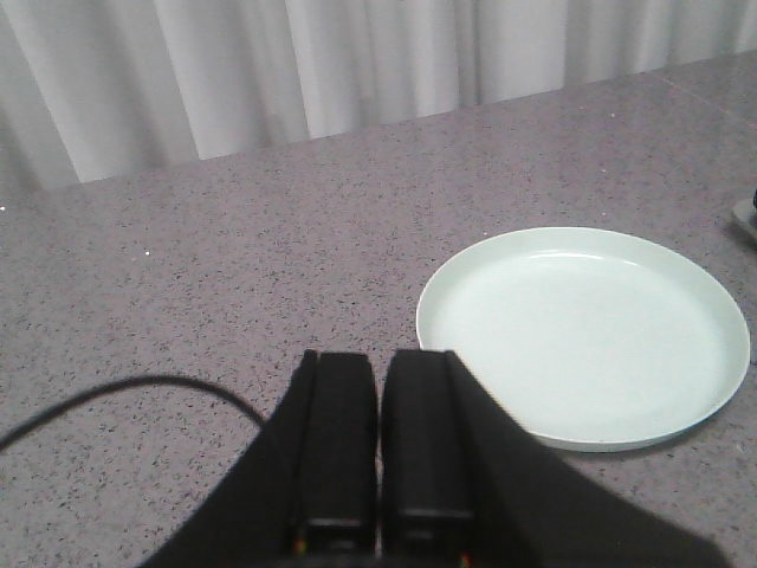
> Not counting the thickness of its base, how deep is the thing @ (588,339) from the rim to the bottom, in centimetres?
1.7
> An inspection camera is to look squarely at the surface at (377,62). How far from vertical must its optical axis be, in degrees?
87
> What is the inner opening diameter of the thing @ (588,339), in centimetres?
16.8
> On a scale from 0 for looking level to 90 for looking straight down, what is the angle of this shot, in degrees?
38
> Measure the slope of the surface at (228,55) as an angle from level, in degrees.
87
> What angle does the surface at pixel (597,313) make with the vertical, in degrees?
89
